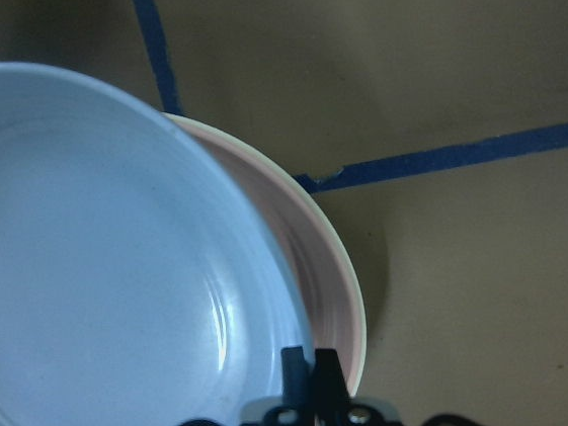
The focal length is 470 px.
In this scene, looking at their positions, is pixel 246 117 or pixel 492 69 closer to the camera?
pixel 492 69

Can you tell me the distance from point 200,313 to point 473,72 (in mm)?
148

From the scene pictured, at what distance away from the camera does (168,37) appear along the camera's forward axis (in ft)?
0.679

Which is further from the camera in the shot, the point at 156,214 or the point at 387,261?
the point at 387,261

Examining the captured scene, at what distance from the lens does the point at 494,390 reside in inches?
9.16

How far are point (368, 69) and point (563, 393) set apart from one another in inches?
7.08

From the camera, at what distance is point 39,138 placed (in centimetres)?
17.0

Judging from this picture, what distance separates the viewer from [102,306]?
0.197 m

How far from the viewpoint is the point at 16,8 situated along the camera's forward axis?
215mm

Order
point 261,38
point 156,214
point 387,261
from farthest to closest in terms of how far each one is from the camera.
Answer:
point 387,261, point 261,38, point 156,214

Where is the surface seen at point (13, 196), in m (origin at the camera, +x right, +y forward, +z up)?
(-0.108, 0.185, 0.006)

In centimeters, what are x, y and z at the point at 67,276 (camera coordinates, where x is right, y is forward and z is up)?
(-9.1, 19.5, -2.7)

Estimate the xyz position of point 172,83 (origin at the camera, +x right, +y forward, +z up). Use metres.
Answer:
(-0.051, 0.213, 0.059)

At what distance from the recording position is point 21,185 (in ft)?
0.597

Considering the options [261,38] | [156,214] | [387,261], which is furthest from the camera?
[387,261]

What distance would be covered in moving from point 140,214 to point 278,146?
7.0 cm

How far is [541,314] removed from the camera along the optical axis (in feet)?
0.710

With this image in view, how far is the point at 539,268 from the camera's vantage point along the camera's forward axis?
210mm

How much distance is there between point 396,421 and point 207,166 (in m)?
0.095

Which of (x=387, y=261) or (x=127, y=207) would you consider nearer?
(x=127, y=207)

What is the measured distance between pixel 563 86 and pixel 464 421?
0.142 meters

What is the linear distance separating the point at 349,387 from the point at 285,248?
0.070 meters

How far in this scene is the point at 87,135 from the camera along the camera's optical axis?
0.165m
